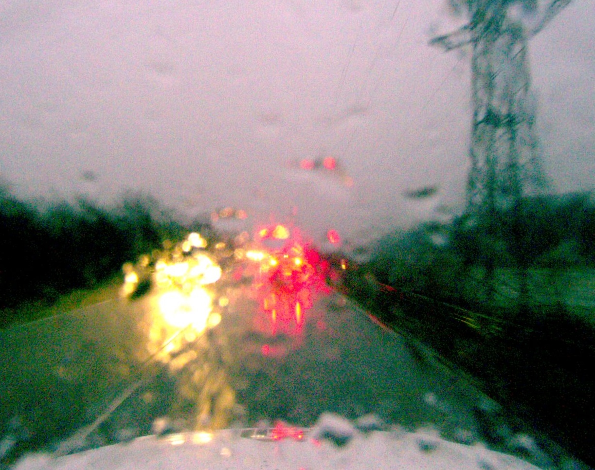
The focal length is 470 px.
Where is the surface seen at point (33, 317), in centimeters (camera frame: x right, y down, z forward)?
(-629, 195, 1082)

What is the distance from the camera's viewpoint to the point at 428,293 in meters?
10.7

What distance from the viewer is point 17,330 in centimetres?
923

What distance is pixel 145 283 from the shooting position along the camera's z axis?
2168cm

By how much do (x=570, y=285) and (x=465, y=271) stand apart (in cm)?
303

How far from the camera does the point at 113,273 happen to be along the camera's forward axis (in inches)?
1129

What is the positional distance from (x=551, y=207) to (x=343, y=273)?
16.1 meters

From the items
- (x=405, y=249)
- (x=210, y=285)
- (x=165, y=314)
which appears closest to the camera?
(x=165, y=314)

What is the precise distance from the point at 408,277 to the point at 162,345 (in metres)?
6.95

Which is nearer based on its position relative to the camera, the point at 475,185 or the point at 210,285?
the point at 210,285

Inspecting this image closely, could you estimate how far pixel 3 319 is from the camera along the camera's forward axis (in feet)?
34.3

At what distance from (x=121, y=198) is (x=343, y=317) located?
2437 centimetres

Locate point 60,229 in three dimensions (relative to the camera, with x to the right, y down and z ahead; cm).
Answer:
(-1428, -32, 2748)

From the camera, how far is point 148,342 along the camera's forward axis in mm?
7995

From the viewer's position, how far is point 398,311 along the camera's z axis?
37.4ft

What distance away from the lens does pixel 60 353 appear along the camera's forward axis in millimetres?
6930

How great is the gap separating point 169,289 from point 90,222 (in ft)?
31.9

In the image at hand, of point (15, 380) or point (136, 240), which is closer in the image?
point (15, 380)

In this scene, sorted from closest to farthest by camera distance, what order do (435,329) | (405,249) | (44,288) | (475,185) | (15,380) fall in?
1. (15,380)
2. (435,329)
3. (405,249)
4. (44,288)
5. (475,185)

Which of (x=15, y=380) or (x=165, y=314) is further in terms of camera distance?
(x=165, y=314)

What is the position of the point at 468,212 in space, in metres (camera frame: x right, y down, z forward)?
(9.24, -1.19, 26.36)

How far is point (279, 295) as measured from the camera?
2162 cm

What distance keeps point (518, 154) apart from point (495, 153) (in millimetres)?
3076
